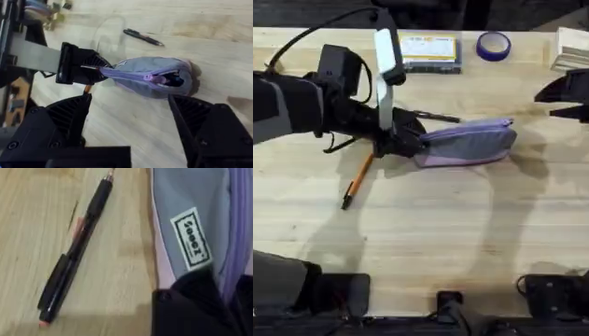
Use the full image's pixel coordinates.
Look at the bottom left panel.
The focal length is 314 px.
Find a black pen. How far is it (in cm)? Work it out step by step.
Pixel: (73, 252)
Endpoints: (41, 320), (113, 168)
Apparent size = sqrt((113 - 41)^2 + (320 - 168)^2) = 168 px
Actual size ≈ 14.5 cm
Distance = focal length * actual size / apparent size = 314 * 14.5 / 168 = 27.1 cm
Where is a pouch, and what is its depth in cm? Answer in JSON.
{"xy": [197, 195], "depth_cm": 19.9}
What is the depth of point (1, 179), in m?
0.275
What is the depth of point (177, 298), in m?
0.158
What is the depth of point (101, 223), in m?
0.267
